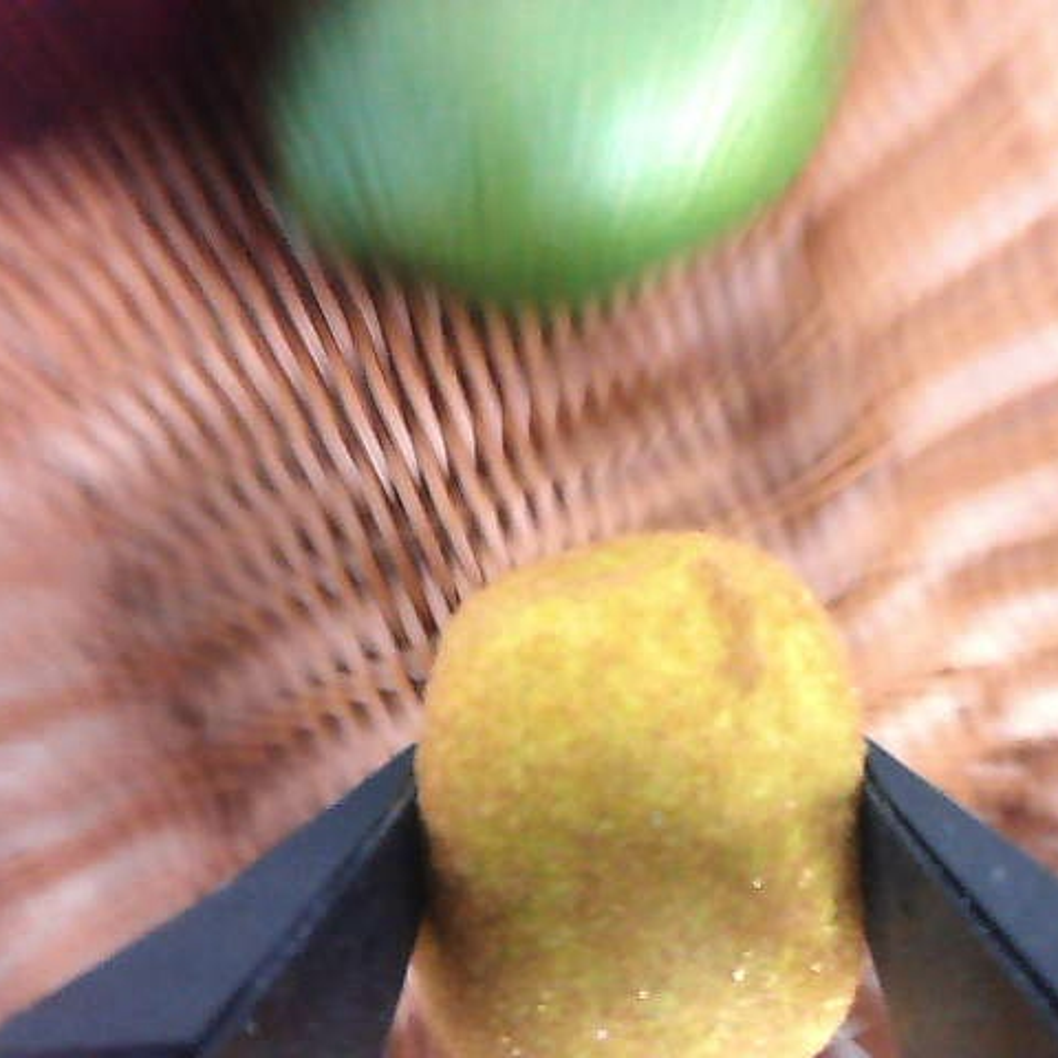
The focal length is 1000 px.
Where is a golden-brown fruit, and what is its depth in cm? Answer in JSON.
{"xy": [640, 794], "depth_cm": 10.0}
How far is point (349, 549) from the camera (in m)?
0.18
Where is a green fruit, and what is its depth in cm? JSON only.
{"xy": [547, 131], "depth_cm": 13.4}
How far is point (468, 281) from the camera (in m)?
0.15
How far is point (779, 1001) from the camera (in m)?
0.10
